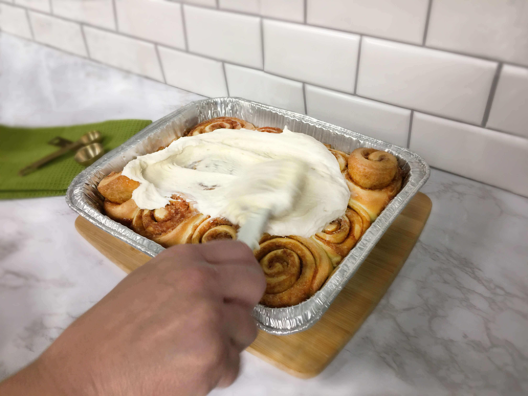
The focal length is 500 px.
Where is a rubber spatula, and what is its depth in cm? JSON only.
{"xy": [264, 196], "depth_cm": 42.5}
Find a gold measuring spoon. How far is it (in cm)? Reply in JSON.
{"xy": [62, 151], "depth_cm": 57.6}
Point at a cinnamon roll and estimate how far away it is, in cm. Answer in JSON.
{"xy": [291, 269], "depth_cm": 40.5}
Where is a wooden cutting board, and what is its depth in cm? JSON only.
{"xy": [341, 309], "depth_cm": 40.2}
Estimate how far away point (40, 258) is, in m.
0.476
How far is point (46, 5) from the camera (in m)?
0.769
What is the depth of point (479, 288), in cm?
42.0
